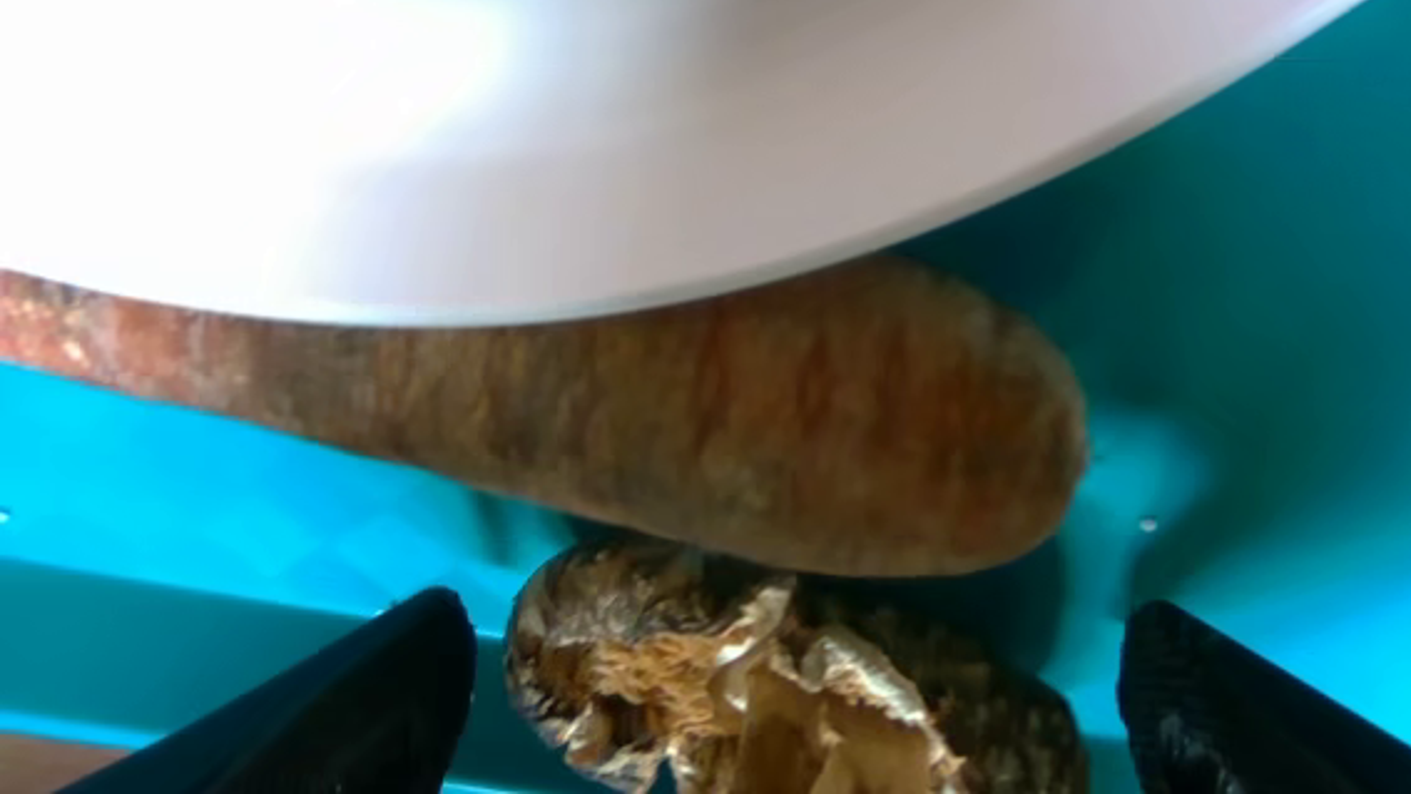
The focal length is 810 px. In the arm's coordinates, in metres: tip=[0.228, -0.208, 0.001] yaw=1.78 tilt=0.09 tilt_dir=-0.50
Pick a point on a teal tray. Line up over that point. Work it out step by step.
Teal tray: pixel (1302, 275)
Spot straight below the gripper: (790, 634)
Gap right in the picture ≈ 0.047 m
Gap up in the picture ≈ 0.045 m
Picture right, in the arm's axes = (cos(yaw), sin(yaw)) = (cos(1.78), sin(1.78)) = (-0.208, 0.978)
Picture up, in the arm's axes = (-sin(yaw), cos(yaw)) = (-0.978, -0.208)
Move = gap right × picture right + gap up × picture up = 0.047 × (-0.208, 0.978) + 0.045 × (-0.978, -0.208) = (-0.054, 0.037) m
Target = tip + move = (0.228, -0.208) + (-0.054, 0.037) = (0.174, -0.171) m
Distance to move = √((-0.054)² + 0.037²) = 0.065 m
Lined up before moving (within 0.02 m)? 0.065 ≥ 0.02, so no
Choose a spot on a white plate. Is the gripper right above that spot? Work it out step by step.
White plate: pixel (384, 110)
Spot straight below the gripper: (790, 634)
Gap right in the picture ≈ -0.033 m
Gap up in the picture ≈ 0.060 m
Picture right, in the arm's axes = (cos(yaw), sin(yaw)) = (cos(1.78), sin(1.78)) = (-0.208, 0.978)
Picture up, in the arm's axes = (-sin(yaw), cos(yaw)) = (-0.978, -0.208)
Move = gap right × picture right + gap up × picture up = -0.033 × (-0.208, 0.978) + 0.060 × (-0.978, -0.208) = (-0.052, -0.045) m
Target = tip + move = (0.228, -0.208) + (-0.052, -0.045) = (0.176, -0.253) m
Distance to move = √((-0.052)² + (-0.045)²) = 0.069 m
Lined up (within 0.02 m)? 0.069 ≥ 0.02, so no
